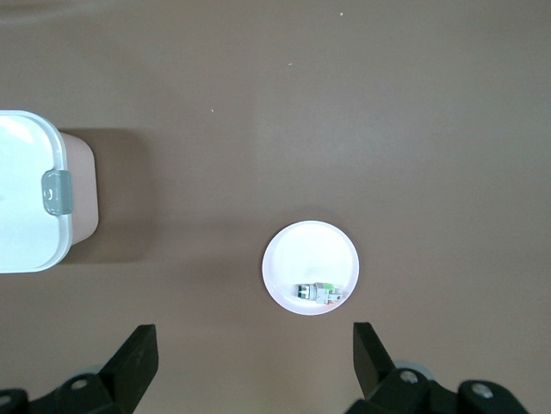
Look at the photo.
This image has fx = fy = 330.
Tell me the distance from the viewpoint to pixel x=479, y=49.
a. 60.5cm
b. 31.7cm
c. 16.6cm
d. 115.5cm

a. 60.5cm

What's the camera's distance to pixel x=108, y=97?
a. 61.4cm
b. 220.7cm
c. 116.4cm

a. 61.4cm

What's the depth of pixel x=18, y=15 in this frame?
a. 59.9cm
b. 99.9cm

a. 59.9cm

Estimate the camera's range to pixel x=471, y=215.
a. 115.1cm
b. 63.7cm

b. 63.7cm

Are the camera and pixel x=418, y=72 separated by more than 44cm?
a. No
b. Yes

b. Yes

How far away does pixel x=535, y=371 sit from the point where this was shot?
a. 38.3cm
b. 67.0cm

b. 67.0cm

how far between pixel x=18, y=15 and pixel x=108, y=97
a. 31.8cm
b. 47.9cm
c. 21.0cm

c. 21.0cm

